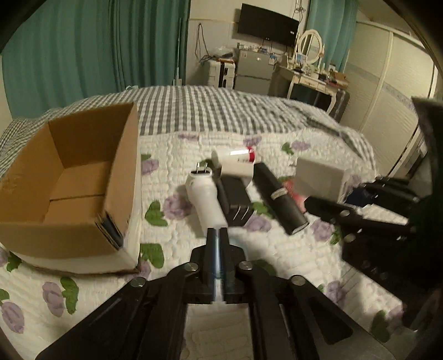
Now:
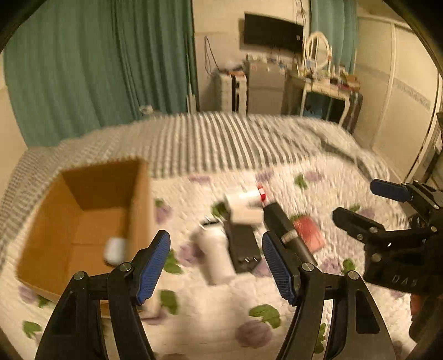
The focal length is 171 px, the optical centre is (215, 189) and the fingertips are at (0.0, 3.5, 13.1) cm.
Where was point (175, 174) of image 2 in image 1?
[164, 131]
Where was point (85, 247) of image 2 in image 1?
[63, 201]
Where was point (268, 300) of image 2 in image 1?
[261, 255]
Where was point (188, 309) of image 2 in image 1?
[174, 261]
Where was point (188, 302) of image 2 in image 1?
[174, 254]
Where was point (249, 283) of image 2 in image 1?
[240, 238]
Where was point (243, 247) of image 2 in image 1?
[235, 198]
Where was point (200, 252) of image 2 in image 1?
[187, 204]
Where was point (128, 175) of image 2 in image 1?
[115, 124]
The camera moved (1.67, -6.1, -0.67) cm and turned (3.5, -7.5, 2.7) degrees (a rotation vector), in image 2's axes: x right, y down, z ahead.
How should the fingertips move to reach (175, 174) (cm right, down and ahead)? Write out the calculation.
Match in image 1: (164, 131)
Lens distortion: too large to triangulate
Depth by eye ≈ 35.3 cm
Right of the camera = (x − centre x) × depth ÷ focal length = (175 − 215) × 35.3 ÷ 171 = -8.3 cm
Down from the camera = (y − centre y) × depth ÷ focal length = (174 − 189) × 35.3 ÷ 171 = -3.1 cm
From the fingertips = (right, down, depth) − fingertips = (-8.3, -3.1, 35.3) − (0.0, 3.5, 13.1) = (-8.3, -6.6, 22.2) cm
Between the fingers? no
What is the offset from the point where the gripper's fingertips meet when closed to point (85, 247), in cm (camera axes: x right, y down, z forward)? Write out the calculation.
Match in image 1: (63, 201)
Lens distortion: too large to triangulate
Depth by eye ≈ 22.8 cm
Right of the camera ≈ -23.3 cm
Down from the camera ≈ 10.5 cm
From the fingertips = (right, down, depth) − fingertips = (-23.3, 10.5, 22.8) − (0.0, 3.5, 13.1) = (-23.3, 7.0, 9.7) cm
Between the fingers? no
